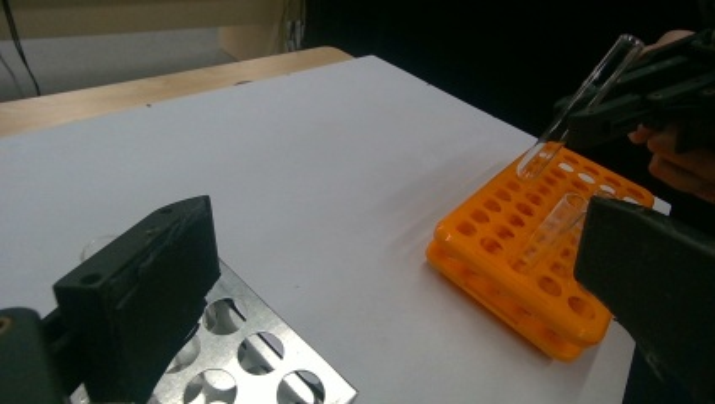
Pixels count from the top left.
<question>For the metal rack at pixel 253,361 and the surface at 253,32, which is farther from the camera? Reply in plain English.</question>
<answer>That would be the surface at 253,32.</answer>
<question>Next, the distance between the surface at 253,32 and the metal rack at pixel 253,361. Reply in plain English.</question>
<answer>I get 208.4 centimeters.</answer>
<question>Could you tell me how far apart the surface at 503,177 and the surface at 280,352 really are? Reply in plain English.</question>
<answer>Approximately 26.4 centimeters.</answer>
<question>the surface at 329,76 or the surface at 280,352 nearer to camera
Reply in plain English.</question>
<answer>The surface at 280,352 is nearer.</answer>
<question>What's the camera depth reading for the surface at 559,251? Reply in plain English.</question>
<answer>Approximately 27.2 centimeters.</answer>
<question>how far away is the surface at 400,100 from the camera in this shot
Reply in plain English.</question>
<answer>Roughly 53.7 centimeters from the viewpoint.</answer>
<question>Let me know the depth of the surface at 358,352. Reply in plain English.</question>
<answer>It's about 23.4 centimeters away.</answer>
<question>Is the surface at 503,177 less than 75 centimeters away from where the picture was taken?</question>
<answer>Yes</answer>
